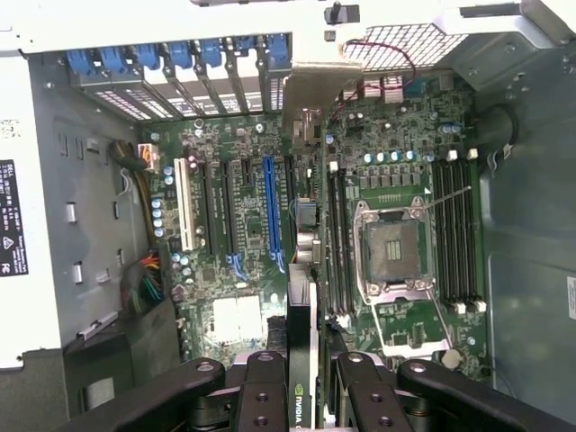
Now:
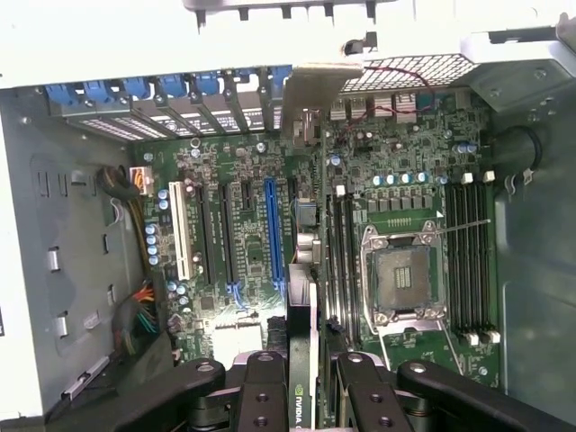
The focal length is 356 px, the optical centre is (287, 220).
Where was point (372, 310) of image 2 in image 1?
[364, 282]
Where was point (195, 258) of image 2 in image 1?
[198, 231]
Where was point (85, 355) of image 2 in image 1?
[97, 305]
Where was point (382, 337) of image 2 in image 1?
[374, 306]
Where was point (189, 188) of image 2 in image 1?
[193, 164]
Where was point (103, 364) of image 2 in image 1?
[112, 318]
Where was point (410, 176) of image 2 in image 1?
[399, 155]
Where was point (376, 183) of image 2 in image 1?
[367, 160]
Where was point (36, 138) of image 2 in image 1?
[58, 103]
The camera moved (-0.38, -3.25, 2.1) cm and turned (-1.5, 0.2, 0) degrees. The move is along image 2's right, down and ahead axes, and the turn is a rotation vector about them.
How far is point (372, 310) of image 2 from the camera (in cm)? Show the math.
Same point in image 1: (364, 282)
Lens distortion: small
With the camera's turn undone = (364, 282) rotated by (1.5, -0.2, 0) degrees = (362, 272)
Parallax in y = 272 - 310 = -38 px
Pixels from centre = 272 - 220 = 52 px
Depth = (focal length × move down - pixels from centre × move ahead) / parallax = (356 × (-3.25) - 52 × 2.1) / (-38) = (-1157 - 109.2) / (-38) = -1266.2 / (-38) = 33.3 cm
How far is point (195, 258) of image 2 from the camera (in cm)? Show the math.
Same point in image 1: (198, 231)
Lens distortion: small
With the camera's turn undone = (198, 231) rotated by (1.5, -0.2, 0) degrees = (197, 222)
Parallax in y = 222 - 258 = -36 px
Pixels from centre = 222 - 220 = 2 px
Depth = (focal length × move down - pixels from centre × move ahead) / parallax = (356 × (-3.25) - 2 × 2.1) / (-36) = (-1157 - 4.2) / (-36) = -1161.2 / (-36) = 32.3 cm
